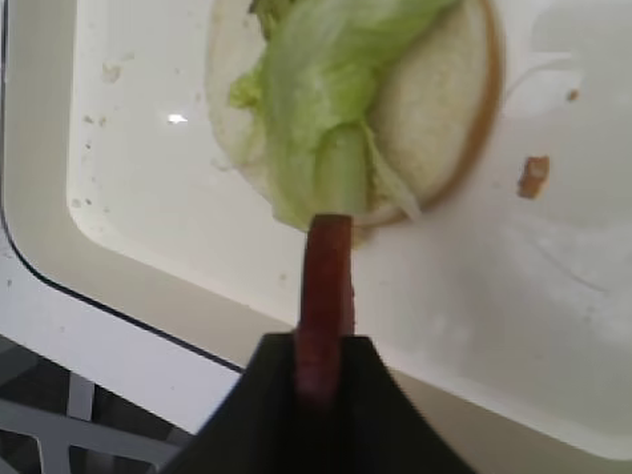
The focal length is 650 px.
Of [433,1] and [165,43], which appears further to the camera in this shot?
[165,43]

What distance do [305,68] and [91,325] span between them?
0.562ft

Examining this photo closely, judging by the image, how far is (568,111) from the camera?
182 mm

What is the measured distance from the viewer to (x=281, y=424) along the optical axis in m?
0.092

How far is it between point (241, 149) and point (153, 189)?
0.061 m

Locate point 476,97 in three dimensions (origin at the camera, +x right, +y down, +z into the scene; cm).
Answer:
(4.4, -3.8, 17.7)

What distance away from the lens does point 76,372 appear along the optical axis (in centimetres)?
29.7

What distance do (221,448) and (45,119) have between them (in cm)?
20.1

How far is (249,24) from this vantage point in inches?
7.64

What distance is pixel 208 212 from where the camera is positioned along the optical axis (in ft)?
0.791

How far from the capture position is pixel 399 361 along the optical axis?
0.226 m

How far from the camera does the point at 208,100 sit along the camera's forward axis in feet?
0.688

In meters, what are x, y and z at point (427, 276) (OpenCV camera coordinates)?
(0.037, 0.013, 0.213)

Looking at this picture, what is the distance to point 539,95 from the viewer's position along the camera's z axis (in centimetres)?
18.3

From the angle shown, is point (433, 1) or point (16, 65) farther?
point (16, 65)

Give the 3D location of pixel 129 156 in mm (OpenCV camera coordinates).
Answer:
(-71, -31, 248)

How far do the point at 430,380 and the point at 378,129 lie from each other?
89mm

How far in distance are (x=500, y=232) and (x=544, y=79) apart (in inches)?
1.85

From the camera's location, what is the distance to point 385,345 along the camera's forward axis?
22.7cm

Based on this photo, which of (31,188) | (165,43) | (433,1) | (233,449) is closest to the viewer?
(233,449)

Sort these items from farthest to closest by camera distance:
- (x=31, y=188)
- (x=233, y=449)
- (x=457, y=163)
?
(x=31, y=188)
(x=457, y=163)
(x=233, y=449)

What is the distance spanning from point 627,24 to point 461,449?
13.2 centimetres

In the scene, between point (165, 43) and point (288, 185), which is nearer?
point (288, 185)
